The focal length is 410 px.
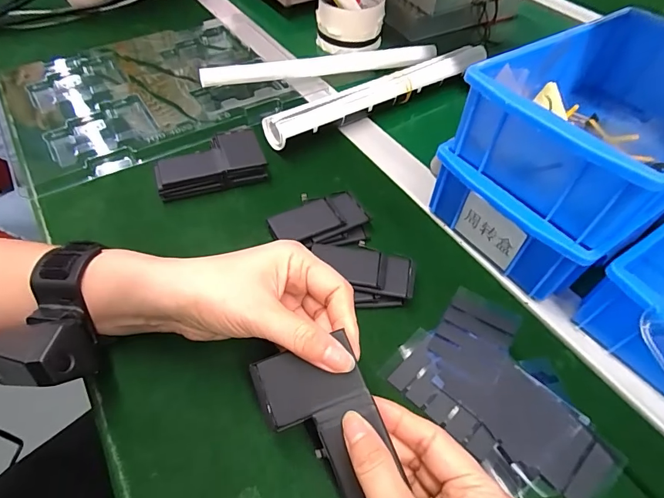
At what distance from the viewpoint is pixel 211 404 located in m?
0.253

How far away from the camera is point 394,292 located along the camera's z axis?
30.2 cm

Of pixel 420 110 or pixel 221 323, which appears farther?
pixel 420 110

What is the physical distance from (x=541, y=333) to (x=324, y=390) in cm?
17.7

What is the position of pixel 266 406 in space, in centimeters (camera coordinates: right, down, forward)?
(-3.6, 8.7, 21.8)

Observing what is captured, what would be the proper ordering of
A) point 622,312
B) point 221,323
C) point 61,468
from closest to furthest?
point 221,323
point 622,312
point 61,468

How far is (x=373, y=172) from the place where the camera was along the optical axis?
405 millimetres

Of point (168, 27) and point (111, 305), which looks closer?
point (111, 305)

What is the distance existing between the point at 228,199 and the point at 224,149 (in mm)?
47

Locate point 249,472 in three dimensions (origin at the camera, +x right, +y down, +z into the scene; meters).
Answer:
(-0.049, 0.131, 0.228)

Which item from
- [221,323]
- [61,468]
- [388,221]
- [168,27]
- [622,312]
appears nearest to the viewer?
[221,323]

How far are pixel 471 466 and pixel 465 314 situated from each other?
0.135 metres

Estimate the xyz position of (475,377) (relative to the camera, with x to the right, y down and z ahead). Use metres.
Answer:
(0.095, 0.086, 0.273)

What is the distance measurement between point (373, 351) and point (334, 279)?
0.076 meters

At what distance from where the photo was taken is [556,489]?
237 millimetres

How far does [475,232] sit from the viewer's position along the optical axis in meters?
0.337

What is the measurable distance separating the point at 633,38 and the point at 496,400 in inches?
12.64

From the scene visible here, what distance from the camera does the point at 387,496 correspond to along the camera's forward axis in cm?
16.9

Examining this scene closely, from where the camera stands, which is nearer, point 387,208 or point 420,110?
point 387,208

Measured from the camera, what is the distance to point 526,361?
0.286m

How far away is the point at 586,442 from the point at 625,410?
0.042m

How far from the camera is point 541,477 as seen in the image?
0.788 ft

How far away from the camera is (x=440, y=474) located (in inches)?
7.55
